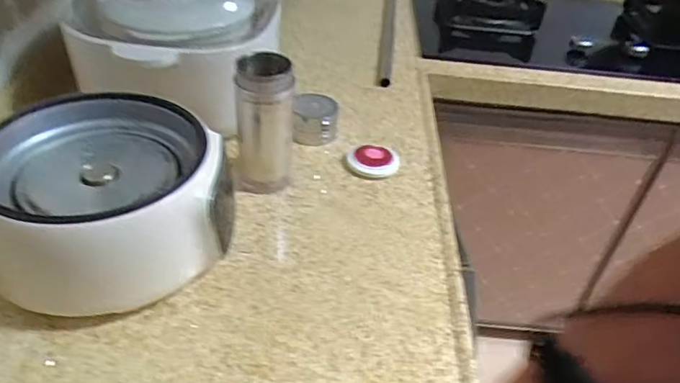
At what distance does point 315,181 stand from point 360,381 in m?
0.292

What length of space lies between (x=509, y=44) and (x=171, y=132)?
803 mm

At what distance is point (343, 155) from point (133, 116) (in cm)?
28.6

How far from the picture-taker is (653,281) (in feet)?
1.063

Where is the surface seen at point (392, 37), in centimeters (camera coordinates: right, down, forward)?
(10.8, -31.5, 111.6)

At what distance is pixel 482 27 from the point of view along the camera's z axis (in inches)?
44.66

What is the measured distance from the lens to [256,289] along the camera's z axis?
56.3 cm

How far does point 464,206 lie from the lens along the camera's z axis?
116.9 cm

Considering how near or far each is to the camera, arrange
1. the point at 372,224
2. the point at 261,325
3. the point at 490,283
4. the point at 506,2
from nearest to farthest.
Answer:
the point at 261,325, the point at 372,224, the point at 506,2, the point at 490,283

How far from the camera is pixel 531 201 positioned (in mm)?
1152

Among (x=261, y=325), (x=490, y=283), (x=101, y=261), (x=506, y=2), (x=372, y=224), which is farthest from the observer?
(x=490, y=283)

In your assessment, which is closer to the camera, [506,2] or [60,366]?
[60,366]

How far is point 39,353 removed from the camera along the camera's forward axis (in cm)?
48.7

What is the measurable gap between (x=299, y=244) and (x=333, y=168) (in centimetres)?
15.3

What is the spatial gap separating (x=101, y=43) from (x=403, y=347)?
48.7cm

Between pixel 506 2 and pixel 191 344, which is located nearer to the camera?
pixel 191 344

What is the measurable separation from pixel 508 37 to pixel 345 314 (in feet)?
2.689

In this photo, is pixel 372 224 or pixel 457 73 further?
pixel 457 73

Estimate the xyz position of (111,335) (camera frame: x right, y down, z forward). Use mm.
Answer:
(-213, 135, 508)

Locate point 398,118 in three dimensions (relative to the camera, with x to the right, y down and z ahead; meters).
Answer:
(0.091, -0.114, 0.847)

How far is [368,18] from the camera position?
3.841ft

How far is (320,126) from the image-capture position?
0.767 m

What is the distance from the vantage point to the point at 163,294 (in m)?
0.526
